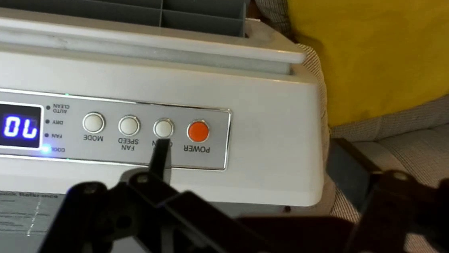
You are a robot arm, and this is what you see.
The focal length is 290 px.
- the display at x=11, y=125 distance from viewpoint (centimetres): 21.1
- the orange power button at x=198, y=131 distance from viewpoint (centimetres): 22.7
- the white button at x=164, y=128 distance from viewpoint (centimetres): 22.4
